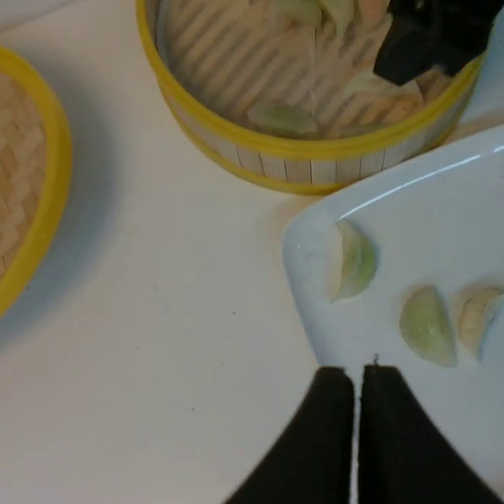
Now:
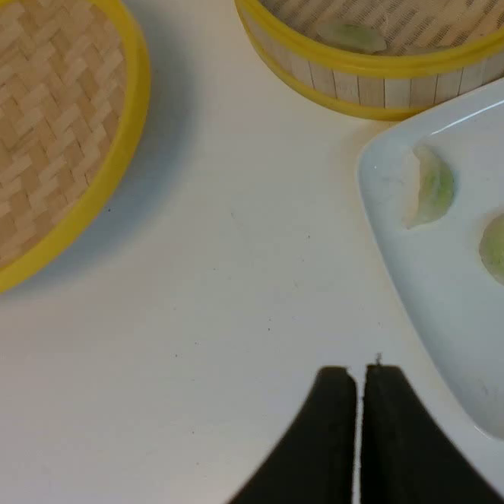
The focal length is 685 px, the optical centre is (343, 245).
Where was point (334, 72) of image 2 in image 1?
[258, 153]
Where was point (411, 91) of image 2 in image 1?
[337, 169]
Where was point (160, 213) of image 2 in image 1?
[82, 289]
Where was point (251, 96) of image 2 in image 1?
[176, 169]
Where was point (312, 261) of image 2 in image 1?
[237, 337]
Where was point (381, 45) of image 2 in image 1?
[309, 126]
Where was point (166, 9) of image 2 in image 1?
[89, 79]
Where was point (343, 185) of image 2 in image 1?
[268, 259]
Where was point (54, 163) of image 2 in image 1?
out of view
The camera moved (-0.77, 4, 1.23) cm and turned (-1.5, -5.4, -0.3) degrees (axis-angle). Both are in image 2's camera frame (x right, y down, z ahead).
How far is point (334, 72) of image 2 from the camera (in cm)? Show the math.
Same point in image 1: (258, 153)
Lens distortion: small
Without the rotation = (258, 153) rotated by (1.5, 5.4, 0.3) degrees = (323, 135)
Parallax in y = 135 - 72 = 63 px
Pixels from centre = 135 - 245 = -110 px
Depth = (focal length * move down - pixels from centre * move ahead) / parallax = (685 * 4 - (-110) * 1.23) / 63 = (2740 - (-135.3)) / 63 = 2875.3 / 63 = 45.6 cm
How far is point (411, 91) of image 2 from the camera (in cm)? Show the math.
Same point in image 1: (337, 169)
Lens distortion: small
Without the rotation = (337, 169) rotated by (1.5, 5.4, 0.3) degrees = (402, 151)
Parallax in y = 151 - 91 = 60 px
Pixels from centre = 151 - 245 = -94 px
Depth = (focal length * move down - pixels from centre * move ahead) / parallax = (685 * 4 - (-94) * 1.23) / 60 = (2740 - (-115.62)) / 60 = 2855.62 / 60 = 47.6 cm
